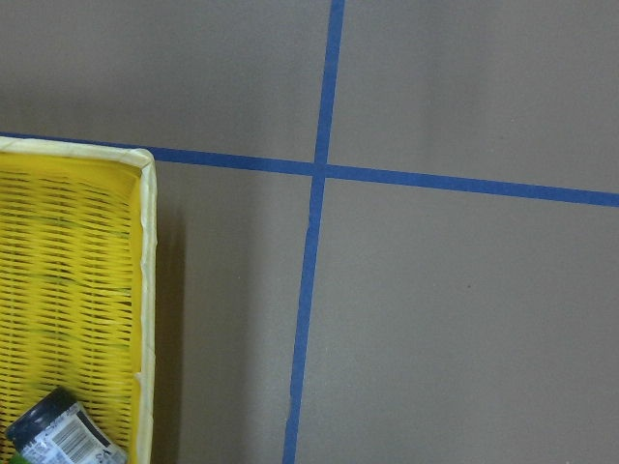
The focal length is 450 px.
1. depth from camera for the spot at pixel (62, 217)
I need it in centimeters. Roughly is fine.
34 cm
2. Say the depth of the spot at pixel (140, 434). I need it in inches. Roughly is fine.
12 in
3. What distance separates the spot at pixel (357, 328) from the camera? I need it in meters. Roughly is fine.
0.36 m
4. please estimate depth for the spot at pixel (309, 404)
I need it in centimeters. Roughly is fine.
37 cm
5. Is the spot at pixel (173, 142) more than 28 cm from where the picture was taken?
Yes
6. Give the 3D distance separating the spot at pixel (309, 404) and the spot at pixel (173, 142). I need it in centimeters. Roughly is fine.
24 cm
